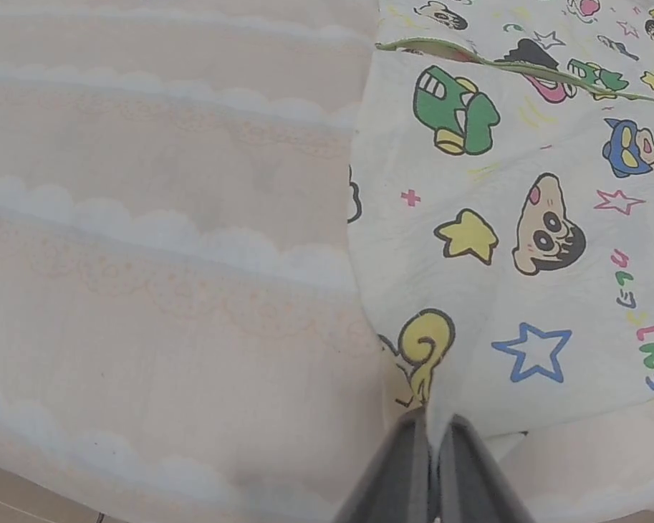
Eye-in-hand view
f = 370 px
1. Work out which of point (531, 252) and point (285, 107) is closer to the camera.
That would be point (531, 252).
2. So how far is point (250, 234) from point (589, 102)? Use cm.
~19.2 cm
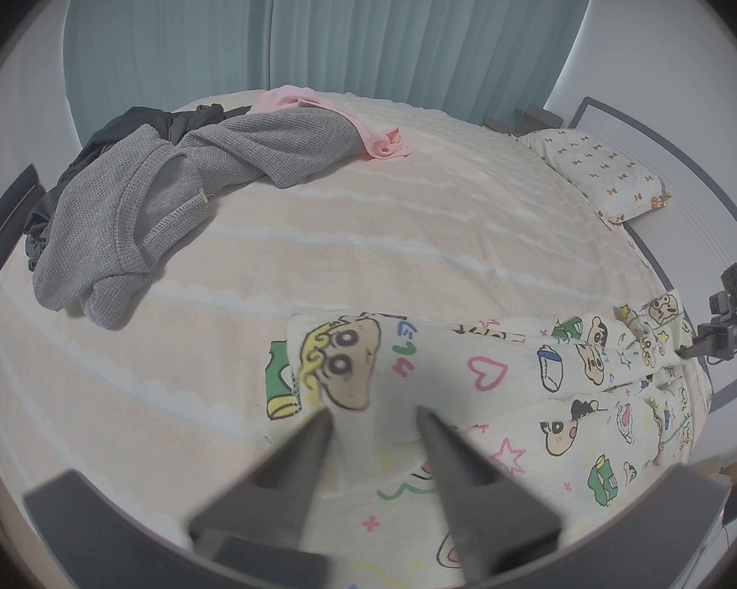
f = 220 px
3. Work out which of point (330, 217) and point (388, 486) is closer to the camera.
That would be point (388, 486).
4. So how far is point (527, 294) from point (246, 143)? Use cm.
~32.9 cm
